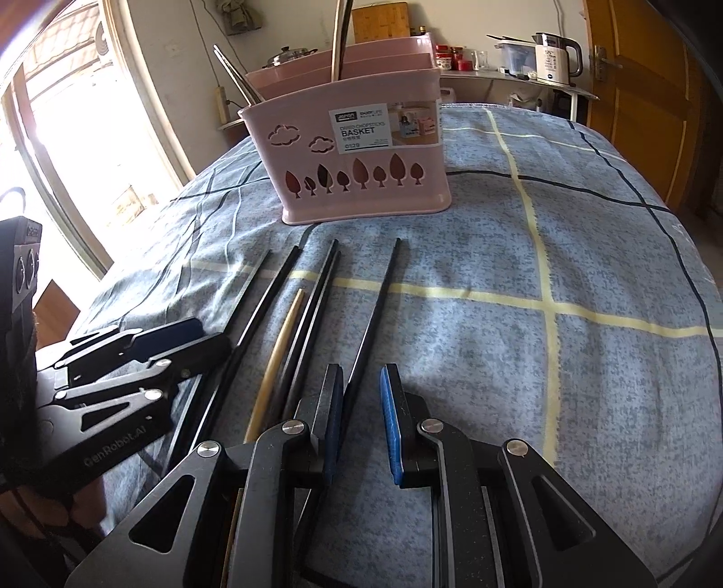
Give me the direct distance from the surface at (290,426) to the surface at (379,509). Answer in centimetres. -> about 5.5 centimetres
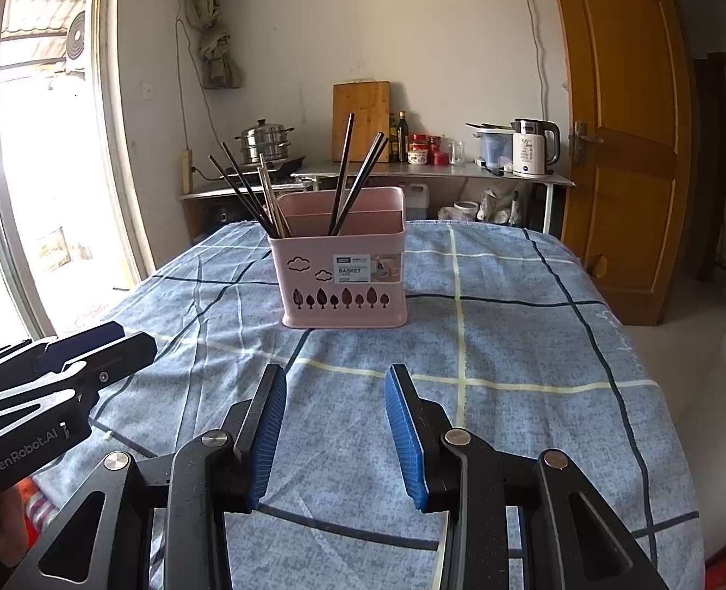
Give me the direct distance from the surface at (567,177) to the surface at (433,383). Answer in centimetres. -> about 137.5 centimetres
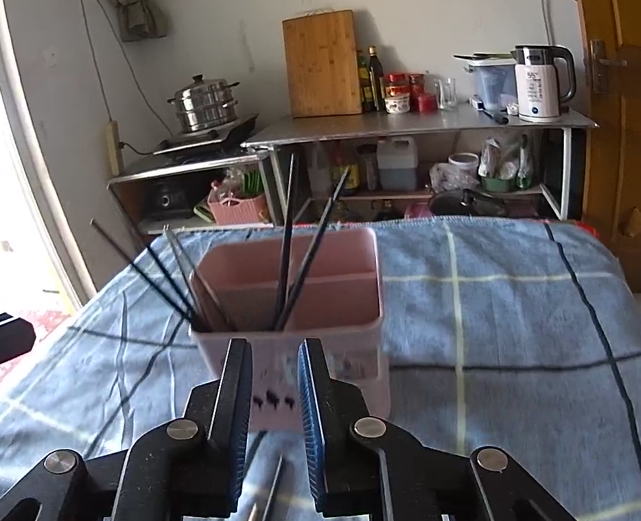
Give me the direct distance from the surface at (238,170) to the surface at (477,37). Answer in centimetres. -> about 110.5 centimetres
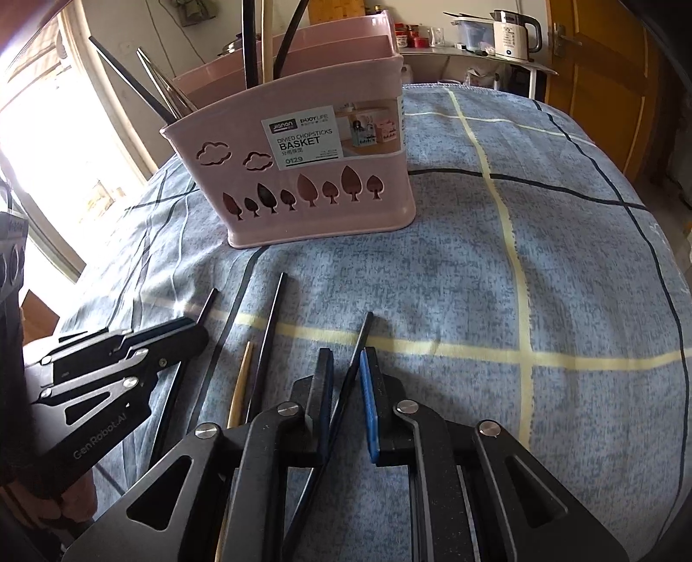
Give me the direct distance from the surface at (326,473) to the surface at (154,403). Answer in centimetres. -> about 12.3 centimetres
